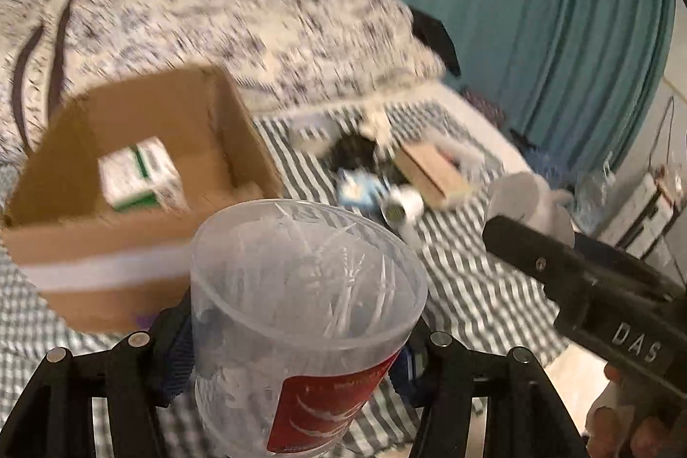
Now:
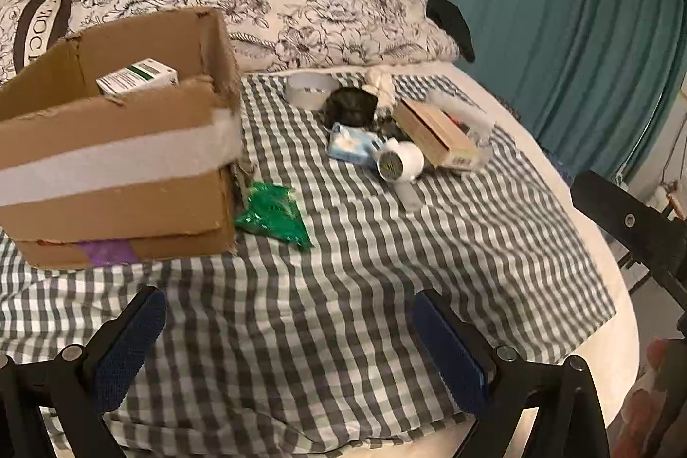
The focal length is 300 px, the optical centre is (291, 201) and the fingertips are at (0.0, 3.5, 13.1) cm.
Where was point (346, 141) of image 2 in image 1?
[352, 190]
